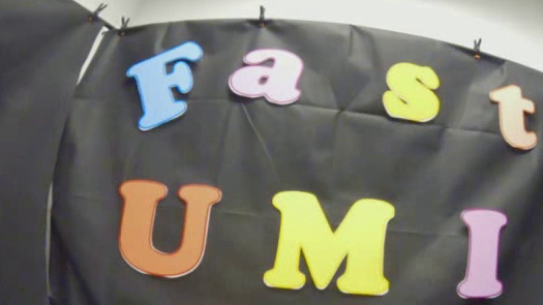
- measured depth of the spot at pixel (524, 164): 91.6 cm
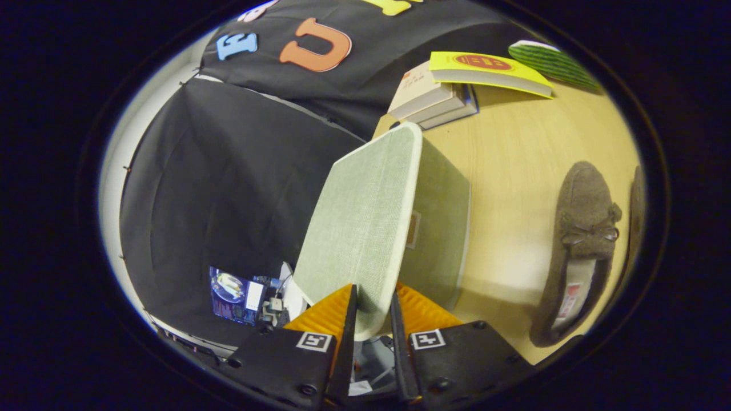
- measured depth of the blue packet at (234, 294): 67.9 cm
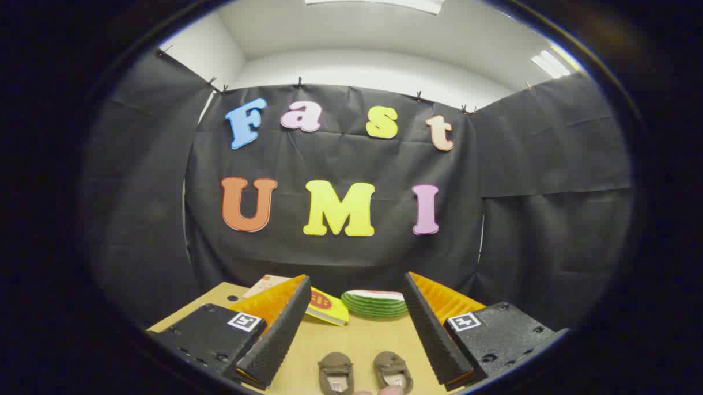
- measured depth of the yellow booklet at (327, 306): 59.5 cm
